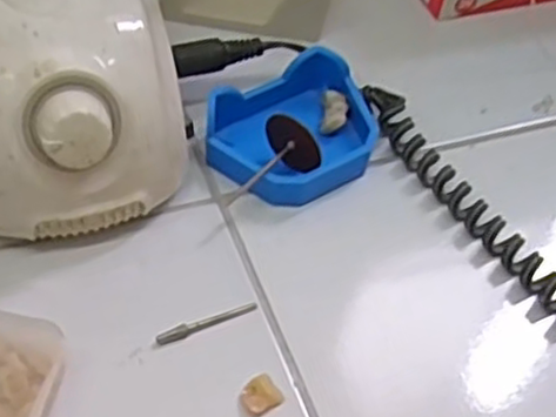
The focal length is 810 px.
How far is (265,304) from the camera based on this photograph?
0.333 meters

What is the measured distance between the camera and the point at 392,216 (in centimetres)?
37.5

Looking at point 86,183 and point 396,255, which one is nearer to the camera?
point 86,183

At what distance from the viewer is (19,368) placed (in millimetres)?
289

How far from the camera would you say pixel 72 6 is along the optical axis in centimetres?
32.1

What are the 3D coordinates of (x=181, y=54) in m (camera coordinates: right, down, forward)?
(-0.045, -0.070, 0.375)

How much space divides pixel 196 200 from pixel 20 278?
0.284 ft

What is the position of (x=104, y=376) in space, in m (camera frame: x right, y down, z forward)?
(-0.067, 0.064, 0.302)

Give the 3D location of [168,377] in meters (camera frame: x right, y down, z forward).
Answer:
(-0.042, 0.065, 0.307)

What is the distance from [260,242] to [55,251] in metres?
0.089

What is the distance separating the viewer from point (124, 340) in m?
0.313

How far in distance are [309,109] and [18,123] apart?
15.1cm

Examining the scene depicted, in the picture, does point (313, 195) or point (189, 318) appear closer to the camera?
point (189, 318)

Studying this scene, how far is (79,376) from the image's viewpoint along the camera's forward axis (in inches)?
11.82

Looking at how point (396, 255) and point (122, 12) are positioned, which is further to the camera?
point (396, 255)

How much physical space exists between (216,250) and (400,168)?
0.100 metres

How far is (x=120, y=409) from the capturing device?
0.296 meters

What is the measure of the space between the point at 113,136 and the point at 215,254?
0.068 meters

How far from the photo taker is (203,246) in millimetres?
349

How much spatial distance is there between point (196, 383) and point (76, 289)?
6.4 cm

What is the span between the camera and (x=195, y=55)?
1.242 feet
